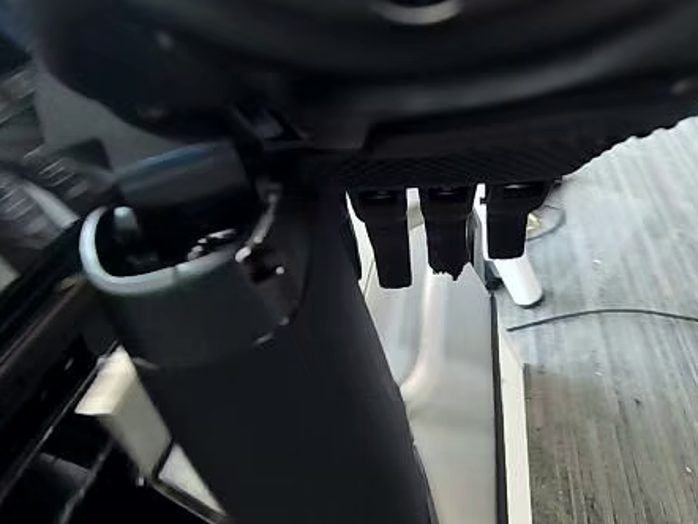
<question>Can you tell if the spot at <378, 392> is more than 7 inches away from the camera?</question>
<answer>No.</answer>
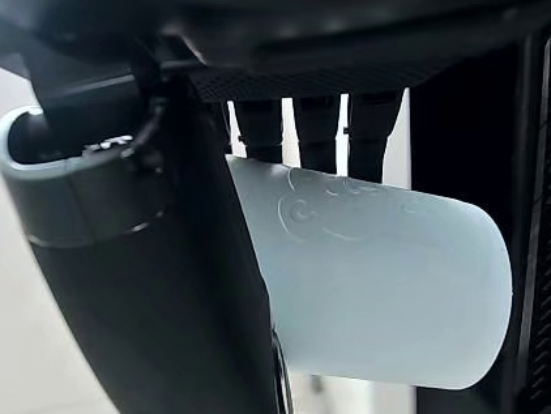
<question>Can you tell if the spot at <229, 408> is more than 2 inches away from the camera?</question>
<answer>Yes.</answer>
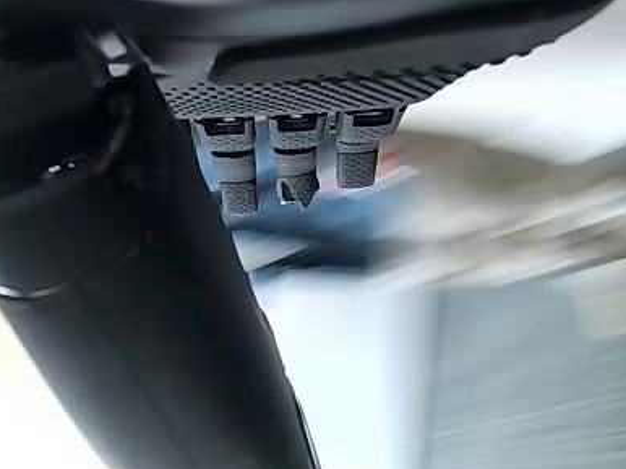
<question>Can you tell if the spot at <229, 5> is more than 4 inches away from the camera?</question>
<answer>No.</answer>
